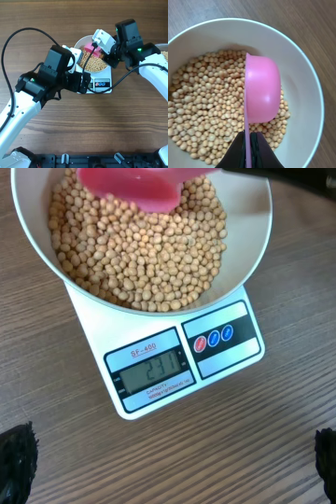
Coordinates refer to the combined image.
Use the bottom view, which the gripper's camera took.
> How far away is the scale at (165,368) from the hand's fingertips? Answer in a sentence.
I estimate 17.2 centimetres.
